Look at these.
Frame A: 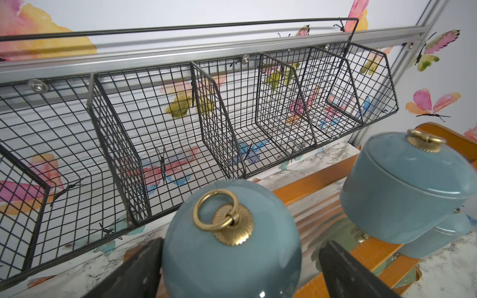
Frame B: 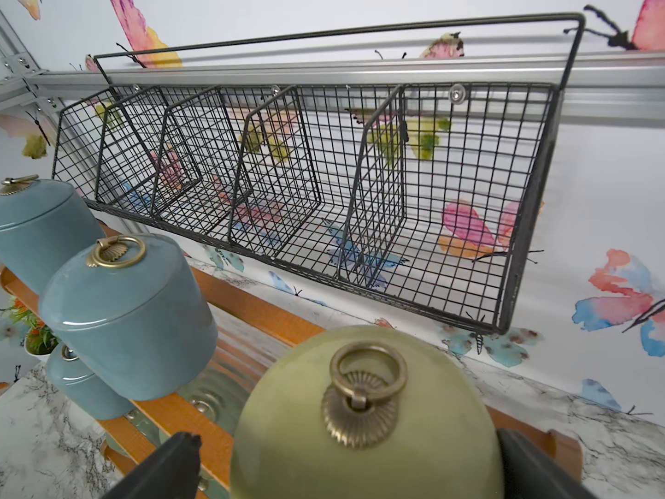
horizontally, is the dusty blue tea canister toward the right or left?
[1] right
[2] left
[2]
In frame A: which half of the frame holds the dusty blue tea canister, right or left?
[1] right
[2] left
[1]
